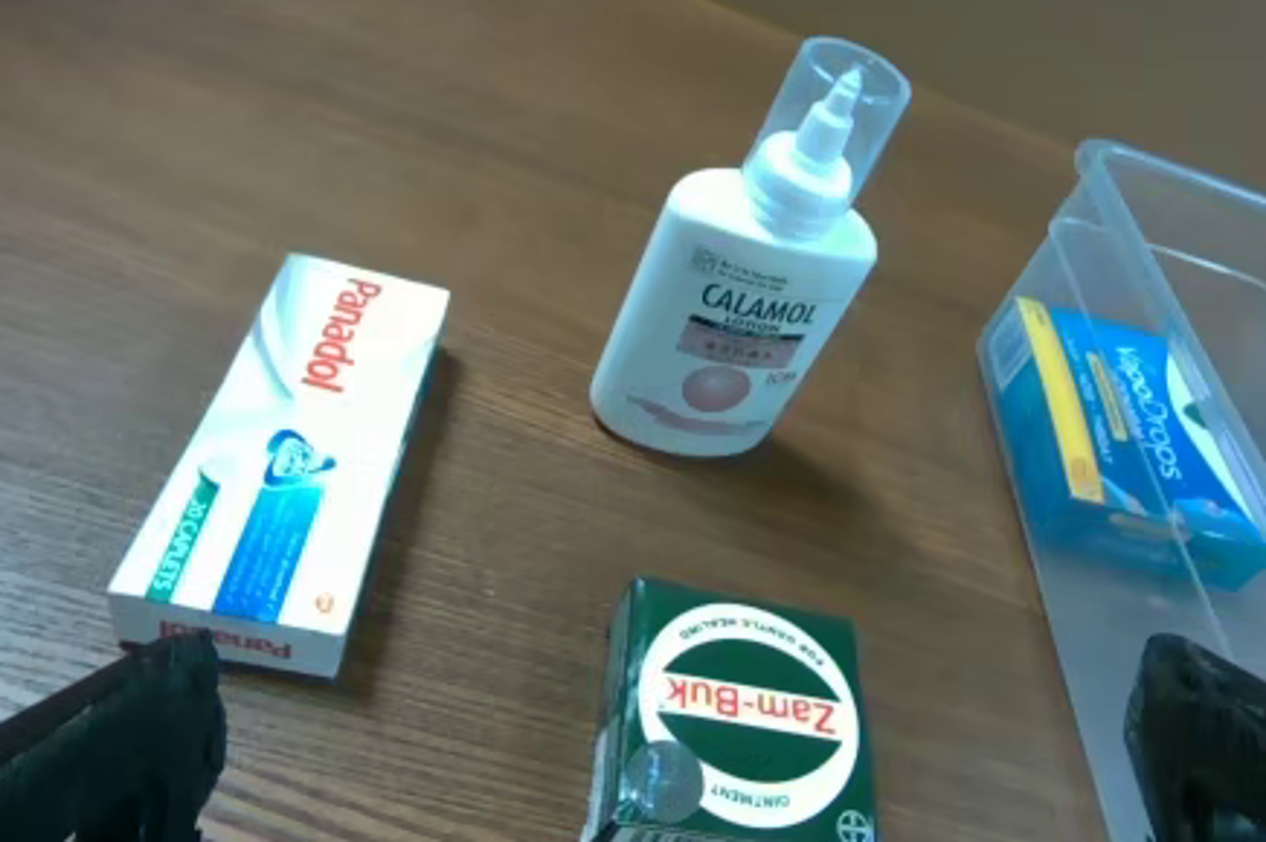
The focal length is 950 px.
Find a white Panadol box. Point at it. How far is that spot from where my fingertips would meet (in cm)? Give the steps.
Where the fingertips would meet: pixel (672, 684), depth: about 9.5 cm
White Panadol box: pixel (245, 564), depth: about 21.4 cm
Ahead = object depth - fingertip depth = 21.4 - 9.5 = 11.9 cm
Right of the fingertips: about -9.8 cm
Down from the fingertips: about 1.5 cm
Total distance = sqrt(ahead^2 + right^2 + down^2) = sqrt(11.9^2 + (-9.8)^2 + 1.5^2) = 15.5 cm
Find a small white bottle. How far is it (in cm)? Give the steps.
Pixel: (759, 256)
Opposite edges: (665, 204), (852, 297)
Apparent size = sqrt((852 - 665)^2 + (297 - 204)^2) = 209 px
Physical size: about 6.0 cm
Depth = focal length * physical size / apparent size = 950 * 6.0 / 209 = 27.3 cm
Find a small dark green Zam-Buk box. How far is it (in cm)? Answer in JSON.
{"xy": [733, 741], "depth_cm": 22.0}
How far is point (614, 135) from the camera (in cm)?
43.9
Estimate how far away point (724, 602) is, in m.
0.25
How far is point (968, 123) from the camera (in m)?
0.58
